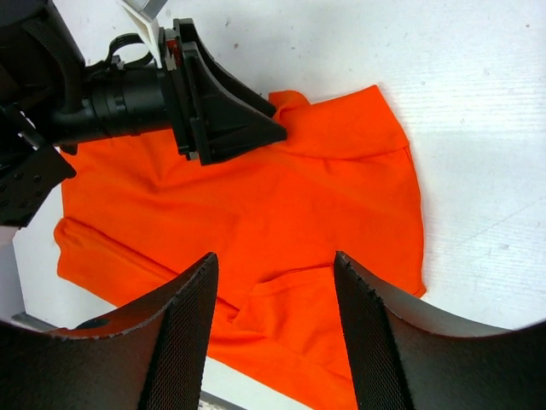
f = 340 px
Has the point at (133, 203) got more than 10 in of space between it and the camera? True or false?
True.
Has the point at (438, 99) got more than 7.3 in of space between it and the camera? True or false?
True.
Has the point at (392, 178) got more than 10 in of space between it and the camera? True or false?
True.
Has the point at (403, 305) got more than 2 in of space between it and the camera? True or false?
True.
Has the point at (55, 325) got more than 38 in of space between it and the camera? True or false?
False.
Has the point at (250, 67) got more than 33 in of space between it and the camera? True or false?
False.
